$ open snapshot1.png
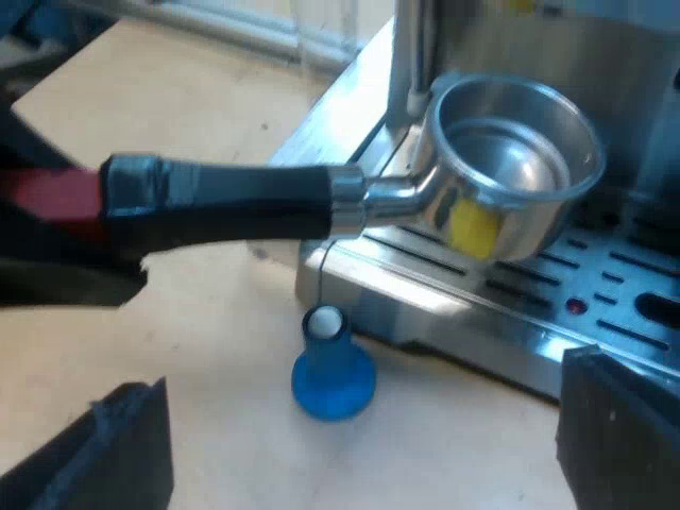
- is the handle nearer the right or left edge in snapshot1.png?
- Left
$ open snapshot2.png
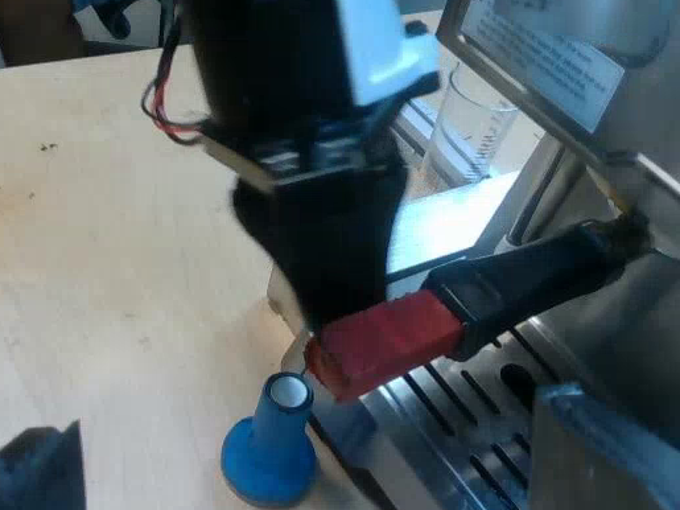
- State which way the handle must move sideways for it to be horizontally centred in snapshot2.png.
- Left
